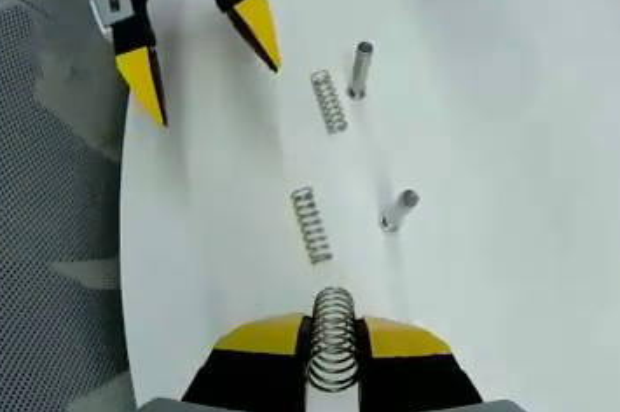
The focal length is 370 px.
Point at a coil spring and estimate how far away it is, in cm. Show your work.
Location: (313, 229)
Endpoints: (300, 188), (322, 260)
Size in the image = sqrt((322 - 300)**2 + (260 - 188)**2) = 75 px
True size ~ 5.4 cm
Depth = focal length * true size / size in the image = 370 * 5.4 / 75 = 26.6 cm
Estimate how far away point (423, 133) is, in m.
0.293
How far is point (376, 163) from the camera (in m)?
0.281
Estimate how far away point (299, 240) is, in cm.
25.6
